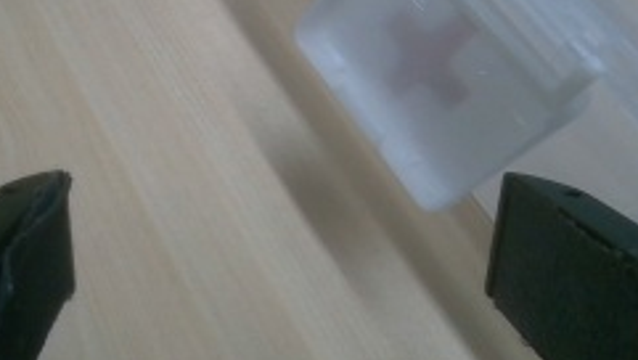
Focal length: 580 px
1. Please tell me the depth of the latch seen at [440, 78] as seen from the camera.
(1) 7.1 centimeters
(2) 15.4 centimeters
2
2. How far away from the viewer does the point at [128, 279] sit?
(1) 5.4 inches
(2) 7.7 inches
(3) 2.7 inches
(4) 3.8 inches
2
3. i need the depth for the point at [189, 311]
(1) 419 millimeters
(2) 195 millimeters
2
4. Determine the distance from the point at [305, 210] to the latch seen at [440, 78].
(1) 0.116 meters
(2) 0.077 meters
2
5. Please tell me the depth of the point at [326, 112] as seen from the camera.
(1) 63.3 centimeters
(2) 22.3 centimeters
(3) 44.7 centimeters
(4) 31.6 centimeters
2
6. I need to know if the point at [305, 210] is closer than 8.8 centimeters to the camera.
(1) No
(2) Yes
1
